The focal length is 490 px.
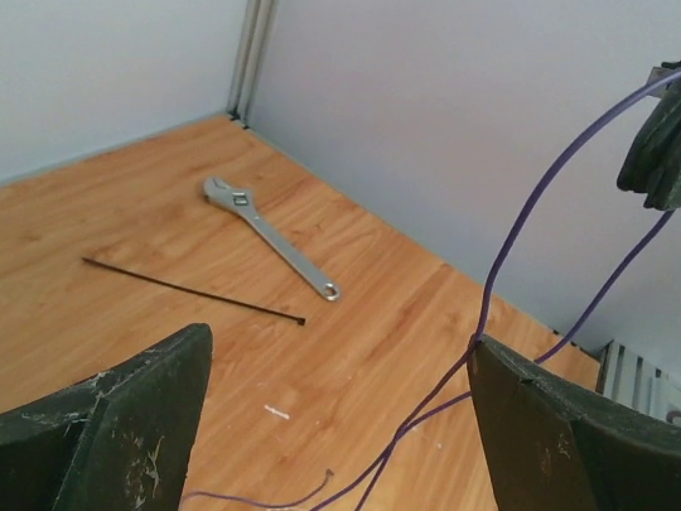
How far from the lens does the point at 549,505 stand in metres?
0.088

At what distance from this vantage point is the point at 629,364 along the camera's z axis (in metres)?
0.711

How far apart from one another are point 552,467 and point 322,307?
1.657 feet

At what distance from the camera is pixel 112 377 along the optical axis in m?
0.099

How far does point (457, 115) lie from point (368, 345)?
0.368 meters

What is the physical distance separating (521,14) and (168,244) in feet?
1.706

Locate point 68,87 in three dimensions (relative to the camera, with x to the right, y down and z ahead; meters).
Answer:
(-0.326, -0.201, 0.594)

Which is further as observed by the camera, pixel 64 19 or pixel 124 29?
pixel 124 29

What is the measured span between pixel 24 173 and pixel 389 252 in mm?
481

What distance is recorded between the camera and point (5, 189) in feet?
1.831

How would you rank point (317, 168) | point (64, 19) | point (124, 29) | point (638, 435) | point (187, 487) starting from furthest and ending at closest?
point (317, 168) > point (124, 29) > point (64, 19) > point (187, 487) > point (638, 435)

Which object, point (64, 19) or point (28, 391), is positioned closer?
point (28, 391)

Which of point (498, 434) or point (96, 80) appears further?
point (96, 80)

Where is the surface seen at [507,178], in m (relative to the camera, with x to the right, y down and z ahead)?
(0.243, -0.111, 0.721)

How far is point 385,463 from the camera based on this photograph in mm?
452

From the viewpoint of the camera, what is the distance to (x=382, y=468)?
450 mm

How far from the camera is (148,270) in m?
0.541

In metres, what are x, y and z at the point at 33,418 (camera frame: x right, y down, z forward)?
(-0.049, 0.026, 0.077)

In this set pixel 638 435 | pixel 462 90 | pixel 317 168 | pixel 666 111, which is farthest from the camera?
pixel 317 168

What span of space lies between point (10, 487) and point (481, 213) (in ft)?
2.481

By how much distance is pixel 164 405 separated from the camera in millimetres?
109

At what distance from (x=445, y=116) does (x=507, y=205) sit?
0.159 metres

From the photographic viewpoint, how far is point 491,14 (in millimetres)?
643
